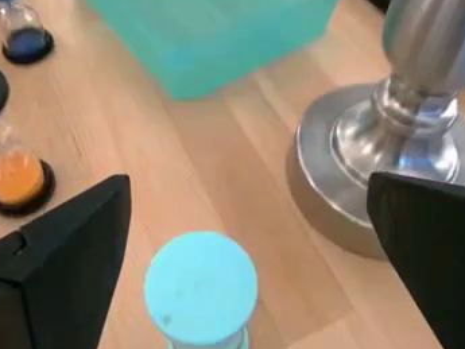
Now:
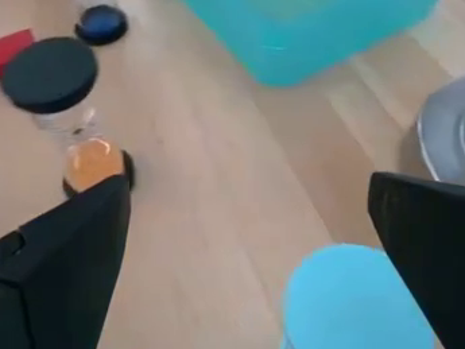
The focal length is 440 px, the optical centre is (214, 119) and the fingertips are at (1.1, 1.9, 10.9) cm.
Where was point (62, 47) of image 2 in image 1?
out of view
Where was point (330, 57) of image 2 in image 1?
[236, 72]
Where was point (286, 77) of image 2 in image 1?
[195, 91]
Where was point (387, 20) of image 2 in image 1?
[285, 39]
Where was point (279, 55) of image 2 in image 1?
[188, 73]
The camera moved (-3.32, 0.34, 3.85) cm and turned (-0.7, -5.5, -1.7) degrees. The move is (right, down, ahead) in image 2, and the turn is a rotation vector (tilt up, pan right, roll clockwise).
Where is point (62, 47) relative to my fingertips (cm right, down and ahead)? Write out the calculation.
In image 1: out of view, so can't triangulate
Depth ≈ 21.9 cm
Right of the camera = (x − centre x) × depth / focal length = (62 − 214) × 21.9 / 440 = -7.6 cm
Down from the camera = (y − centre y) × depth / focal length = (47 − 119) × 21.9 / 440 = -3.6 cm
From the fingertips = (right, down, depth) − fingertips = (-7.6, -3.6, 21.9) − (1.1, 1.9, 10.9) = (-8.7, -5.5, 11.0) cm
Between the fingers? no
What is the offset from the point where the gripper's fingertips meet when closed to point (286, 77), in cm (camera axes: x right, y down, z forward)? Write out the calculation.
In image 1: (195, 91)
Lens distortion: small
Corrected for the turn = (195, 91) rotated by (0.7, 5.5, 1.7) degrees = (238, 86)
Parallax in x = 238 − 286 = -48 px
Pixels from centre = 238 − 214 = 24 px
Depth = (focal length × move right − pixels from centre × move ahead) / parallax = (440 × (-3.32) − 24 × 3.85) / (-48) = (-1460.8 − 92.4) / (-48) = -1553.2 / (-48) = 32.4 cm
Right of the camera = (x − centre x) × depth / focal length = (286 − 214) × 32.4 / 440 = 5.3 cm
Down from the camera = (y − centre y) × depth / focal length = (77 − 119) × 32.4 / 440 = -3.1 cm
From the fingertips = (right, down, depth) − fingertips = (5.3, -3.1, 32.4) − (1.1, 1.9, 10.9) = (4.2, -5.0, 21.5) cm
Between the fingers? no
